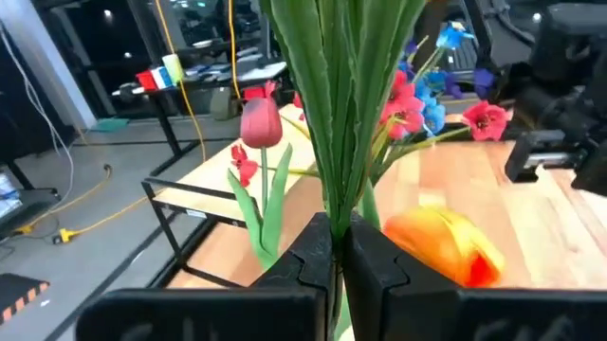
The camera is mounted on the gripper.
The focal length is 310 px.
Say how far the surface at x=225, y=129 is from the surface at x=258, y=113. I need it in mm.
~3450 mm
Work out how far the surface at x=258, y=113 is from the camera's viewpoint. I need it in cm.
~25.6 cm
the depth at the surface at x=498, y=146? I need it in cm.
~69.7 cm
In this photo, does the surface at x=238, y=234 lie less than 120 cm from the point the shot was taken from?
yes
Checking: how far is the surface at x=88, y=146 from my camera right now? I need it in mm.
~4198 mm
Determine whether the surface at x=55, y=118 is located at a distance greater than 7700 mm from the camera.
no
